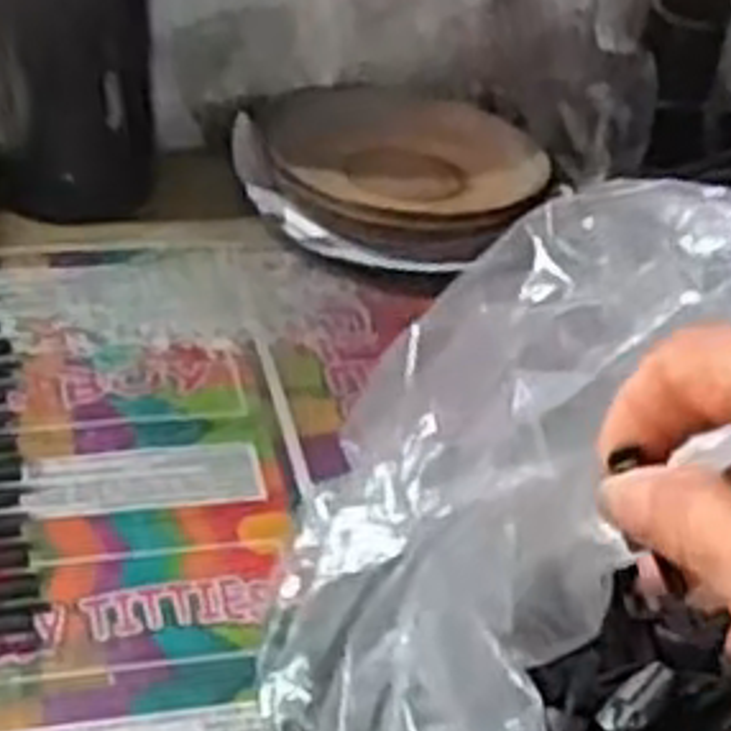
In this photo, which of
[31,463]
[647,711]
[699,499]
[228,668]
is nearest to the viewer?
[699,499]

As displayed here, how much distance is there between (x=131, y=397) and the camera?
534 mm

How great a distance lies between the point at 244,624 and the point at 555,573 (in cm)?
9.5

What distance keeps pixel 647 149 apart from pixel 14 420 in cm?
30.1

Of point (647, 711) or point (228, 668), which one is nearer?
point (647, 711)

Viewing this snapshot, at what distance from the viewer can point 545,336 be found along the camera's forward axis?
1.556 ft

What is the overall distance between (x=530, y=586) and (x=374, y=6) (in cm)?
35.1

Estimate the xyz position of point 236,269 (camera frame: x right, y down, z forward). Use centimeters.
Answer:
(-5.0, -3.7, 60.6)

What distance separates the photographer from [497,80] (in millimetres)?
695

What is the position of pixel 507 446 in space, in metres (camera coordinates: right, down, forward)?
(0.039, 0.022, 0.420)

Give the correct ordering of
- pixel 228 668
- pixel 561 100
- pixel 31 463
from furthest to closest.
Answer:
pixel 561 100 > pixel 31 463 > pixel 228 668

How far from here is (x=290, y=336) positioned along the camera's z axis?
0.571 meters

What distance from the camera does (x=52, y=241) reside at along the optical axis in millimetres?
611

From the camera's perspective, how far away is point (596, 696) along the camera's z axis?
396 mm

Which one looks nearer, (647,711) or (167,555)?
(647,711)

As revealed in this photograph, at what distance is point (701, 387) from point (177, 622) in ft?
0.627

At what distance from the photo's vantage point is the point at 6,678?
42.3cm

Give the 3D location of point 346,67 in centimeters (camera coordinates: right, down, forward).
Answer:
(-0.8, -13.1, 69.0)

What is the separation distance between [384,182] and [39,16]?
0.495 feet

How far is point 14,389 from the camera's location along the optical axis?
52.5 cm

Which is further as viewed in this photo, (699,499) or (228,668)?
(228,668)

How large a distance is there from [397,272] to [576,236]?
138 mm

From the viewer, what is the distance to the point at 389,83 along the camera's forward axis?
70.0 cm
